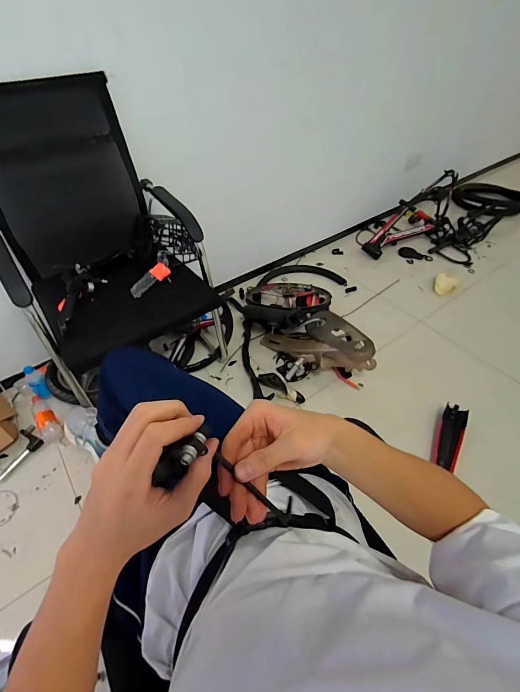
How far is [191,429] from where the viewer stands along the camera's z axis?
0.250 metres

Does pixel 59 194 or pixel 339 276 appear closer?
pixel 59 194

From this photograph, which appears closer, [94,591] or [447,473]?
[94,591]

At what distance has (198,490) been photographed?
259 mm

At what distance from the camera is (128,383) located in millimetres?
576

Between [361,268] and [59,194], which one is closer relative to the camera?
[59,194]

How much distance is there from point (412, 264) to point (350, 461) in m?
1.835

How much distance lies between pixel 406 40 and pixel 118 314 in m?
1.727

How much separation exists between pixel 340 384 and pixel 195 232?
31.64 inches

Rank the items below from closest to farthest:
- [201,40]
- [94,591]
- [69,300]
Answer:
1. [94,591]
2. [69,300]
3. [201,40]

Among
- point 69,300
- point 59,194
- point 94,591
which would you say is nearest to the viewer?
point 94,591

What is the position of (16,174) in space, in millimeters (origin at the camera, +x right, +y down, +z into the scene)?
(-710, -500, 973)

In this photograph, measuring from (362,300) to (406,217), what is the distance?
783 millimetres

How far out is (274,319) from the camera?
1.459 m

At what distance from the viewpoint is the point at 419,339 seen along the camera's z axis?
5.541ft

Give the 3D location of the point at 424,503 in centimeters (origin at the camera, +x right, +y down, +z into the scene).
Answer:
(17.9, 17.2, 36.3)

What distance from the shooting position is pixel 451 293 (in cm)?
167.8

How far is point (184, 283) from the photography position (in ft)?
3.624

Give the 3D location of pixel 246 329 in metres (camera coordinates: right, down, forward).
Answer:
(-0.062, -0.075, 1.546)

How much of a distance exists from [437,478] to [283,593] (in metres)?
0.209

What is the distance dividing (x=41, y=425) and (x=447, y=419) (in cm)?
143.6

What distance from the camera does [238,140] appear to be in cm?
146.1

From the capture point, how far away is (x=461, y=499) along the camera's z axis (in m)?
0.373
